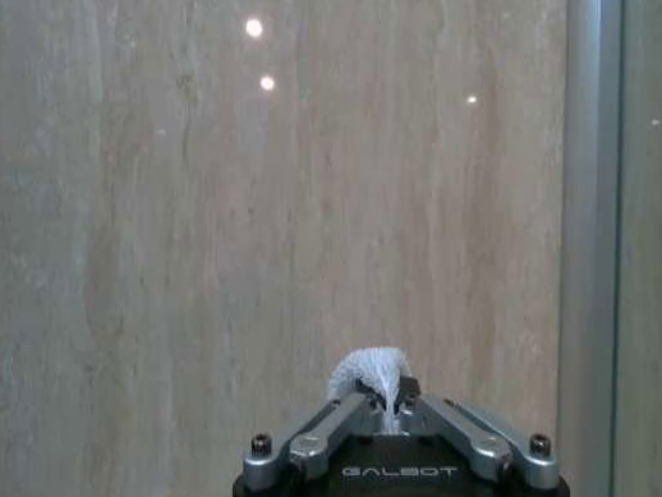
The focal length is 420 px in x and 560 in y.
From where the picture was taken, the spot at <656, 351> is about 34.5 cm away.
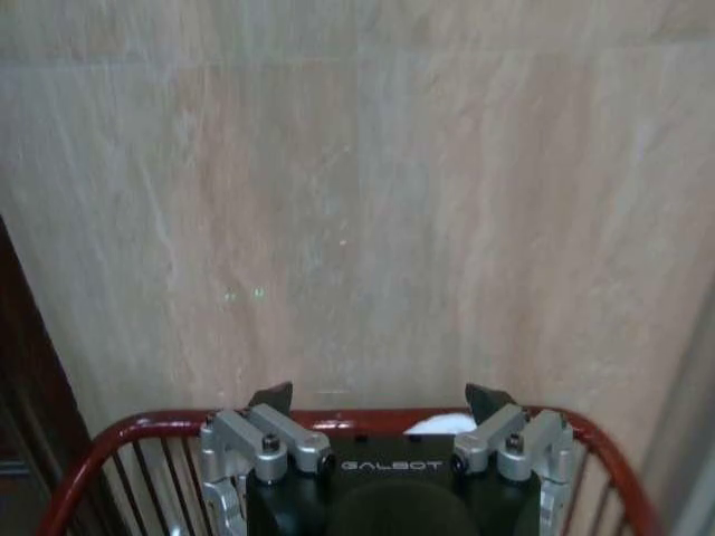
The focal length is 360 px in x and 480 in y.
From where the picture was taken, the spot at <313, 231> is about 24.1 cm away.
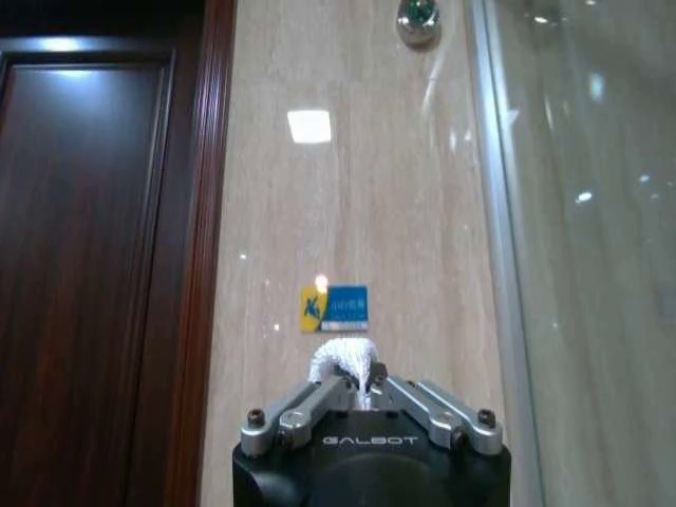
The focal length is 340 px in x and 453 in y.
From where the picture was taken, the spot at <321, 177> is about 65.3 cm away.
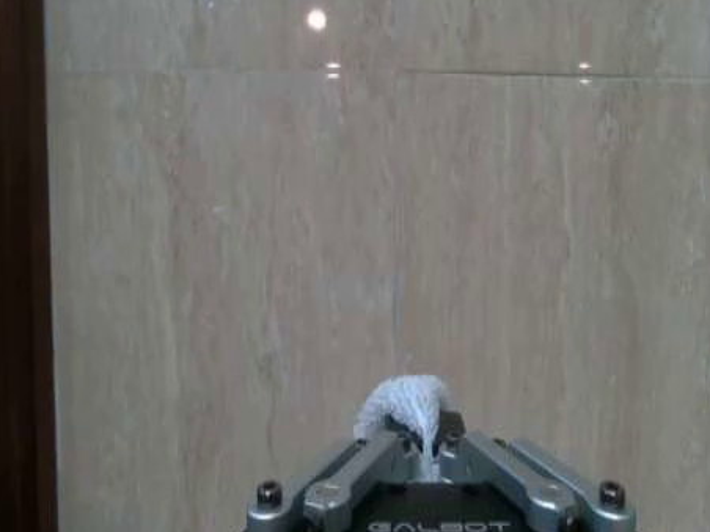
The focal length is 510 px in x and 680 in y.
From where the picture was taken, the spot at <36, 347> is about 36.5 cm away.
